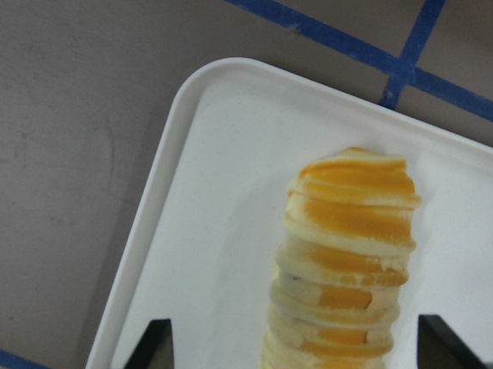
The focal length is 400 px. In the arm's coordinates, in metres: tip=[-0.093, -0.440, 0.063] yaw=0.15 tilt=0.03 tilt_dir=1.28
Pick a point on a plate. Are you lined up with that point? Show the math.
Plate: pixel (249, 121)
Spot straight below the gripper: (286, 293)
Gap right in the image ≈ -0.017 m
Gap up in the image ≈ 0.084 m
Image right, in the arm's axes = (cos(yaw), sin(yaw)) = (cos(0.15), sin(0.15)) = (0.989, 0.149)
Image up, in the arm's axes = (-sin(yaw), cos(yaw)) = (-0.149, 0.989)
Move = gap right × image right + gap up × image up = -0.017 × (0.989, 0.149) + 0.084 × (-0.149, 0.989) = (-0.029, 0.081) m
Target = tip + move = (-0.093, -0.440) + (-0.029, 0.081) = (-0.122, -0.359) m
Distance to move = √((-0.029)² + 0.081²) = 0.086 m
Lined up (within 0.02 m)? 0.086 ≥ 0.02, so no
